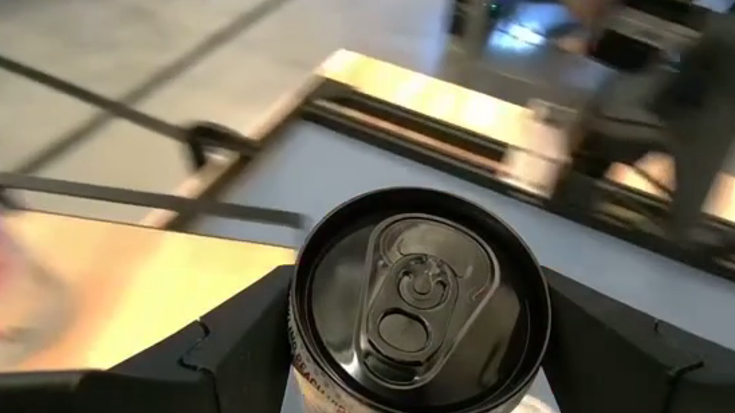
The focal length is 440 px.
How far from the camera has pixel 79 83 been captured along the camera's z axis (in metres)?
2.085

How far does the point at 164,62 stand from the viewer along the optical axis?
7.438ft

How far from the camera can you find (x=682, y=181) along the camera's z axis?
0.201m

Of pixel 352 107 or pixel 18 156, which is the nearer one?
pixel 352 107

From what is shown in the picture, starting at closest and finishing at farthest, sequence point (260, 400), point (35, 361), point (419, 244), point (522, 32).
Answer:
point (260, 400), point (419, 244), point (35, 361), point (522, 32)

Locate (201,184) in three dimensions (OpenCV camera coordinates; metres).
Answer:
(-0.190, -0.025, 0.500)

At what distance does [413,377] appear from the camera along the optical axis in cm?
9.0

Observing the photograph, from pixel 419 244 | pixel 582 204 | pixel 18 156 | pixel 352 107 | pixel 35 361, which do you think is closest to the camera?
pixel 419 244

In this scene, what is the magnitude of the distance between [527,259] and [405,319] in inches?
1.35

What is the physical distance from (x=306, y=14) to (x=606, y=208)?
2.639 m

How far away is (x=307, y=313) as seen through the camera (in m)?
0.093

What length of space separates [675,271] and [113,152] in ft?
6.211

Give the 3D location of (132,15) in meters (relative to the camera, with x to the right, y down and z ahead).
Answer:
(-1.415, -1.149, 2.613)

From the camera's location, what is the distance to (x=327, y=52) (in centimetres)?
241.1

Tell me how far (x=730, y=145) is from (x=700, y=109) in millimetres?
21

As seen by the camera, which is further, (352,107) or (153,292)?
(352,107)

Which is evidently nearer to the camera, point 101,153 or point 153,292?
point 153,292

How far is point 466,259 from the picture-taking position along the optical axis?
0.351 feet

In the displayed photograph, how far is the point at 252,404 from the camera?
7.4 centimetres

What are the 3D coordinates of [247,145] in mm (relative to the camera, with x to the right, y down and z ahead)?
(-148, -75, 536)

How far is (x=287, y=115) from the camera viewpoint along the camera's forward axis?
59.2 cm

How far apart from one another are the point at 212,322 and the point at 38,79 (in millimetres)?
2642

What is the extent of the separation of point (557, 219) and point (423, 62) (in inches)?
80.54
